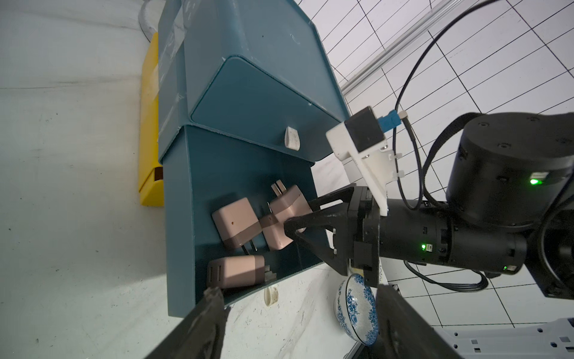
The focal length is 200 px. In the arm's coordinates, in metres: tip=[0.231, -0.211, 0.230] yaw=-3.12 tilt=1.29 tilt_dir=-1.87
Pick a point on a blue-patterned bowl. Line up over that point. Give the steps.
Blue-patterned bowl: pixel (355, 312)
Where the gripper would land: (142, 325)
Error right in the picture ≈ 0.005 m
Error up in the picture ≈ -0.009 m, ignoring height (the point only appears above the landing spot because of the viewpoint)
Picture right, in the arm's axes = (cos(yaw), sin(yaw)) = (cos(-3.12), sin(-3.12)) = (-1.000, -0.022)
Picture up, in the arm's axes = (-sin(yaw), cos(yaw)) = (0.022, -1.000)
Move = error right × picture right + error up × picture up = 0.005 × (-1.000, -0.022) + (-0.009) × (0.022, -1.000) = (-0.005, 0.009) m
Target = tip + move = (0.231, -0.211) + (-0.005, 0.009) = (0.226, -0.202) m
Length of the move = √((-0.005)² + 0.009²) = 0.010 m
Lined up before moving (within 0.02 m)? 0.010 < 0.02, so yes
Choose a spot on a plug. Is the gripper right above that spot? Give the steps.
Plug: pixel (242, 271)
Where the gripper would land: (142, 325)
Error right in the picture ≈ 0.032 m
Error up in the picture ≈ 0.033 m
Picture right, in the arm's axes = (cos(yaw), sin(yaw)) = (cos(-3.12), sin(-3.12)) = (-1.000, -0.022)
Picture up, in the arm's axes = (-sin(yaw), cos(yaw)) = (0.022, -1.000)
Move = error right × picture right + error up × picture up = 0.032 × (-1.000, -0.022) + 0.033 × (0.022, -1.000) = (-0.031, -0.034) m
Target = tip + move = (0.231, -0.211) + (-0.031, -0.034) = (0.200, -0.245) m
Length of the move = √((-0.031)² + (-0.034)²) = 0.046 m
Lined up (within 0.02 m)? 0.046 ≥ 0.02, so no
